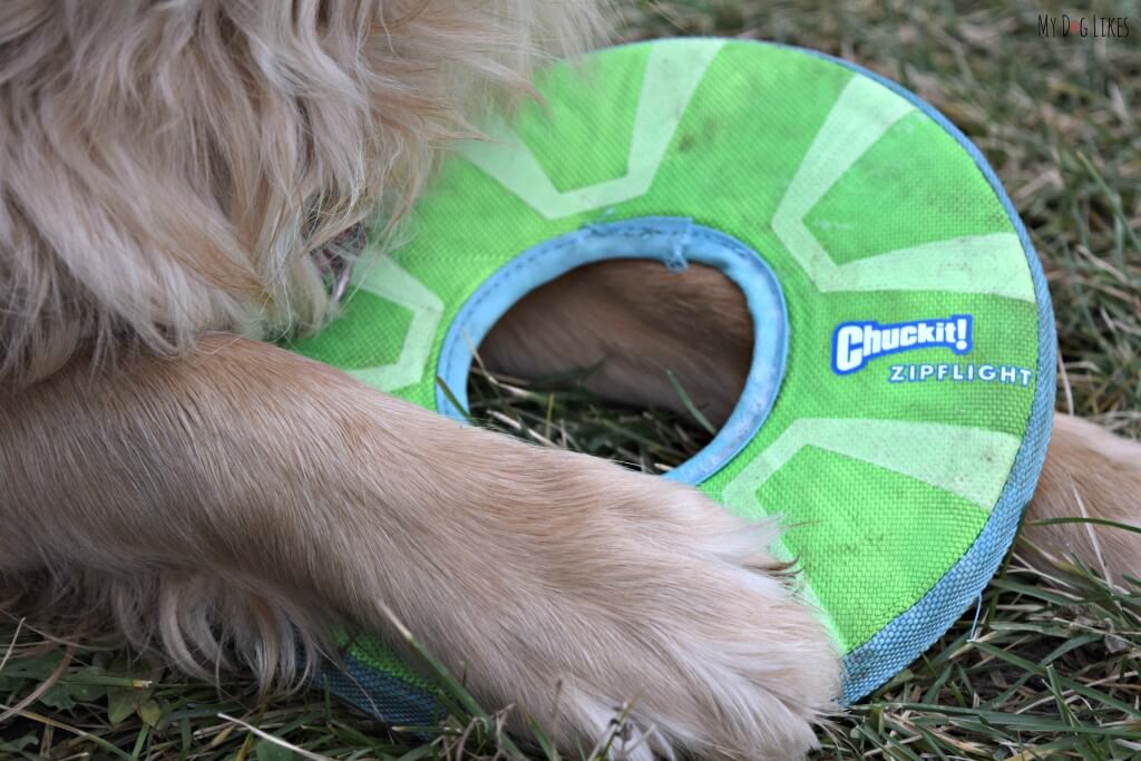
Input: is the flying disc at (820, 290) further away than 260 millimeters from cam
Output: yes
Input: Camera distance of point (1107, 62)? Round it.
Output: around 76 centimeters
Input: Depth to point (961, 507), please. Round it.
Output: around 52 centimeters
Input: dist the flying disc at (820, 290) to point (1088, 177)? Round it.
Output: around 17 centimeters
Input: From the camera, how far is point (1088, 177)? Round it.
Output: around 70 centimeters
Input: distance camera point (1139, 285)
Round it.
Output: around 65 centimeters
